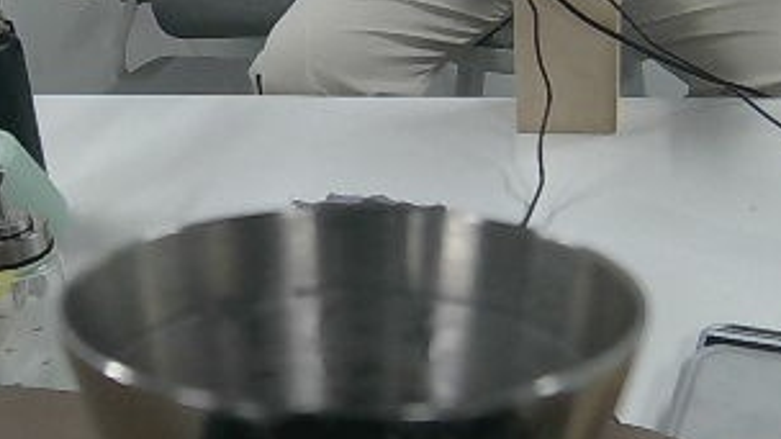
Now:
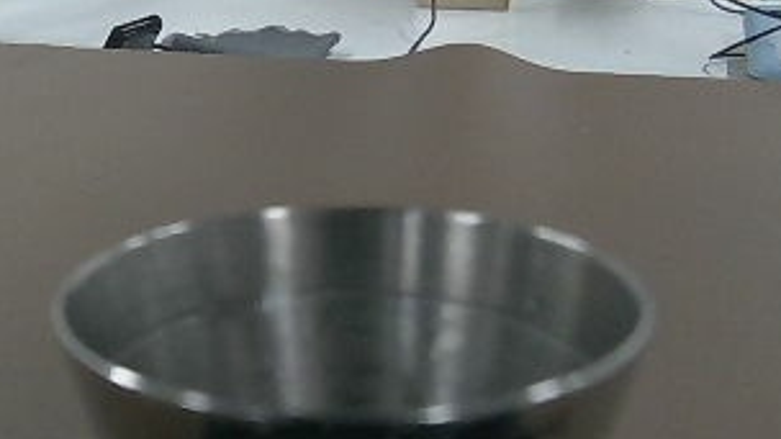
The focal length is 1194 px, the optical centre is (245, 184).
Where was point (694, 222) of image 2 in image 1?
out of view
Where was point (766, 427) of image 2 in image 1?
out of view
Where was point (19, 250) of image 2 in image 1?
out of view
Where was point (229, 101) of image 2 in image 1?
out of view
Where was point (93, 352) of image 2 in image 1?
on the gripper
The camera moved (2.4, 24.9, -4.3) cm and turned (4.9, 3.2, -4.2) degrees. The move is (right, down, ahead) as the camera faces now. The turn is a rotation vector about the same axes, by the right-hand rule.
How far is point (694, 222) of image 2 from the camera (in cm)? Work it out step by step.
Same point in image 1: out of view, so can't triangulate
Depth by eye ≈ 42.6 cm
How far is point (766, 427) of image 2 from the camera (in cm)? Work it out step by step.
Same point in image 1: out of view, so can't triangulate
Depth by eye ≈ 30.2 cm
